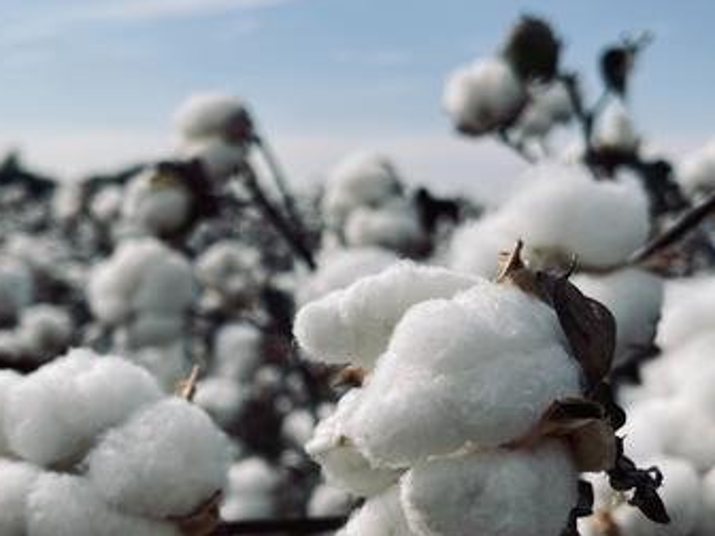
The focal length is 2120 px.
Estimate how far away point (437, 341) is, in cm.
50.3
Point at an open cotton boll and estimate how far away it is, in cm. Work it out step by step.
Location: (462, 377)
Edge pixels: (347, 434), (560, 326)
Size in pixels = sqrt((560 - 347)^2 + (434 - 326)^2) = 239 px
True size ≈ 5.7 cm
Depth = focal length * true size / size in pixels = 2120 * 5.7 / 239 = 50.6 cm
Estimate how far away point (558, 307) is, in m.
0.52
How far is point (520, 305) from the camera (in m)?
0.52
